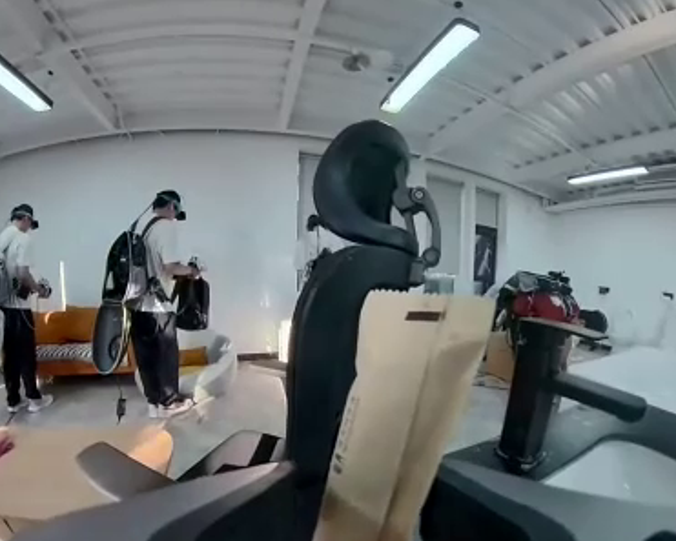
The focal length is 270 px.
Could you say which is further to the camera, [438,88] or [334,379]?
[438,88]

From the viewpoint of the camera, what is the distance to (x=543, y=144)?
3073 millimetres

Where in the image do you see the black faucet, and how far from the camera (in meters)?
[529,396], 0.249 meters

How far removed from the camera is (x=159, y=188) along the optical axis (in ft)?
9.490

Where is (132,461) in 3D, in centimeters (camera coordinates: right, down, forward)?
(-35.0, 29.2, 32.7)

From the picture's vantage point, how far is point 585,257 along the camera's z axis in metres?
3.904

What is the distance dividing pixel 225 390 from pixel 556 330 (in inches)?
94.30

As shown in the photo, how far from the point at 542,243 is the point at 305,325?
5.778 m

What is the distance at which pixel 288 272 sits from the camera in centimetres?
331.8

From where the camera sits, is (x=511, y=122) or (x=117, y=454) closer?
(x=117, y=454)

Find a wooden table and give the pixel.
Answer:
(15, 476)

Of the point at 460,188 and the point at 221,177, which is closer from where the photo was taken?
the point at 221,177

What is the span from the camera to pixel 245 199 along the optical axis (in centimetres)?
318.0

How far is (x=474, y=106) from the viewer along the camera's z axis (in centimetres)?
267.7

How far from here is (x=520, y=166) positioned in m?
3.808

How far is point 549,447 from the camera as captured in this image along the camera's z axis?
10.32 inches

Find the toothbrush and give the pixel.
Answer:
[390,469]

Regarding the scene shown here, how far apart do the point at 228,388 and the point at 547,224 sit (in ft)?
19.194

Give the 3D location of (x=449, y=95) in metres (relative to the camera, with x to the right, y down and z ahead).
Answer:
(1.084, -1.847, 2.572)

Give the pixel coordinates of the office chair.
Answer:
(365, 204)

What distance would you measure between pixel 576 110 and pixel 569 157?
108.6 centimetres
